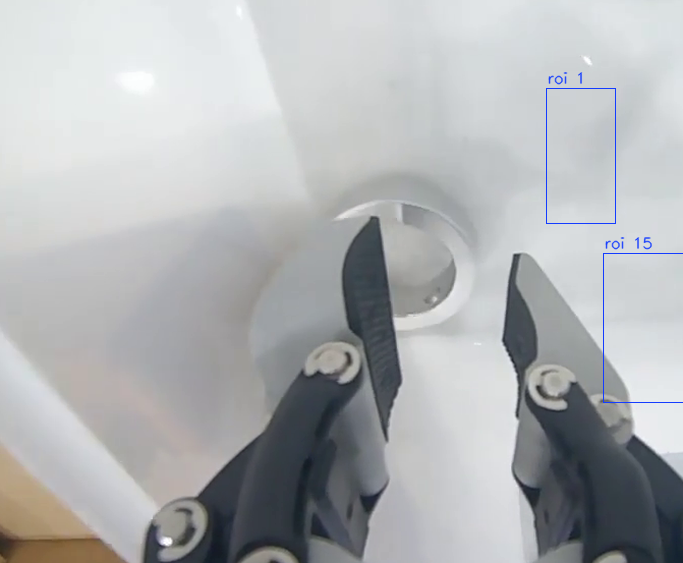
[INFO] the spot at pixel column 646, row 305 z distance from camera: 6.2 inches
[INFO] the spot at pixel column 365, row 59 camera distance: 5.0 inches
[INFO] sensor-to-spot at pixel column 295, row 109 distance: 5.4 inches
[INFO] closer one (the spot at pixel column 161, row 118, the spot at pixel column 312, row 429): the spot at pixel column 312, row 429
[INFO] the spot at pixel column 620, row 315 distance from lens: 6.4 inches
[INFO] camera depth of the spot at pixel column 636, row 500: 2.6 inches
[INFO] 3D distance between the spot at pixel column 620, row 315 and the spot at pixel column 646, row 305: 0.4 inches
